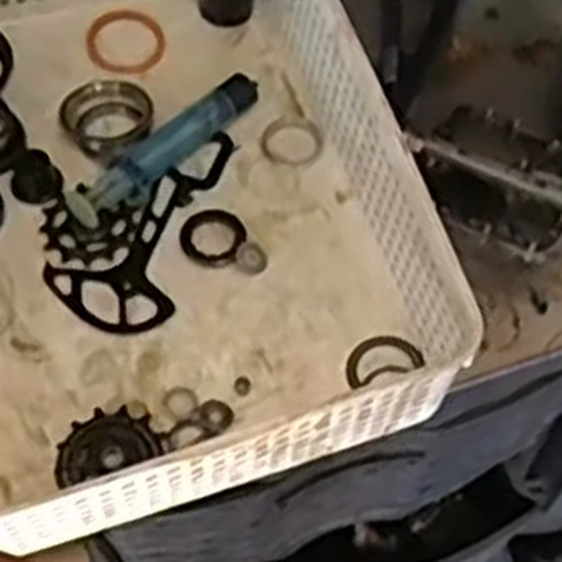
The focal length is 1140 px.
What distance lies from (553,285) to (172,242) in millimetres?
209

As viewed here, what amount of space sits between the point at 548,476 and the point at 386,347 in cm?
48.1

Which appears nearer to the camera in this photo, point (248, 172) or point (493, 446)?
point (248, 172)

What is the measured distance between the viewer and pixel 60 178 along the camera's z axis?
612mm

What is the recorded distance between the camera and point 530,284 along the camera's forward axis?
0.62 metres

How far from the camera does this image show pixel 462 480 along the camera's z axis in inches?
31.99

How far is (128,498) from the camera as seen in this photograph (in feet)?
1.59

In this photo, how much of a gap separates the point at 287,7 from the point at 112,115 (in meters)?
0.12

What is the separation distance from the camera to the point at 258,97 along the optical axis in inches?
25.39

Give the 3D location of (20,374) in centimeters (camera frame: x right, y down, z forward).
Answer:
(-12.7, 4.6, 56.6)

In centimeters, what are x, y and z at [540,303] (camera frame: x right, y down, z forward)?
(14.3, 1.2, 61.6)

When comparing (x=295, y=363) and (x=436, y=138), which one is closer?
(x=295, y=363)

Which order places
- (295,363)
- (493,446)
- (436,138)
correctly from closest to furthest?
(295,363) → (436,138) → (493,446)

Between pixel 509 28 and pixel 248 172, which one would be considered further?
pixel 509 28

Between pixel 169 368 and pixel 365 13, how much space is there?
0.920 ft

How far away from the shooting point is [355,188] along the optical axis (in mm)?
617

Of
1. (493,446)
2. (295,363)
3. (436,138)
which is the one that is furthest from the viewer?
(493,446)

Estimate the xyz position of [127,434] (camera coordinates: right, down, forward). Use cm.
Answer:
(-7.2, 7.3, 54.6)

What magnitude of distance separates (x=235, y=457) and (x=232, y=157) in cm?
20.1

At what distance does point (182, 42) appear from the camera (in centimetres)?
67.3

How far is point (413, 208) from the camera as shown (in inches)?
21.04

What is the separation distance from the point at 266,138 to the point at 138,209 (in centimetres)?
8.4

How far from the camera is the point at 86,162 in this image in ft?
2.05
